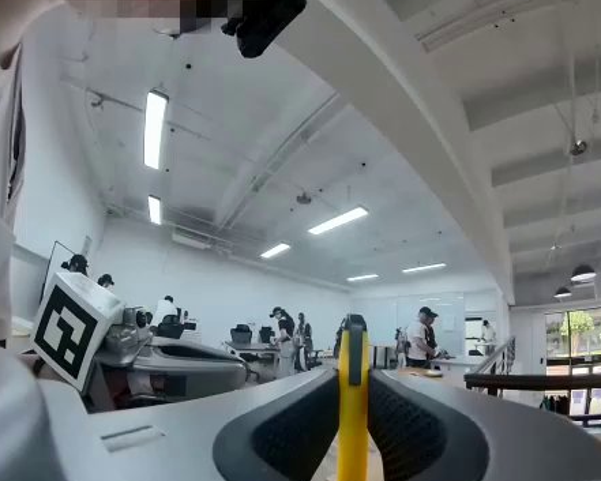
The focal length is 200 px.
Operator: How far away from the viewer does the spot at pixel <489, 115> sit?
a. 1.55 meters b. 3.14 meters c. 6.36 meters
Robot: a
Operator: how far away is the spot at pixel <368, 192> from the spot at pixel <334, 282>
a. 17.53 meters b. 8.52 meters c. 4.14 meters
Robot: c
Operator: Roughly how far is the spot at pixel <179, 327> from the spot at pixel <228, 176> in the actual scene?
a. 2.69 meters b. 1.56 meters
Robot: a
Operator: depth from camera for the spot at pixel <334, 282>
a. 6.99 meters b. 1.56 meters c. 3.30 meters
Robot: a
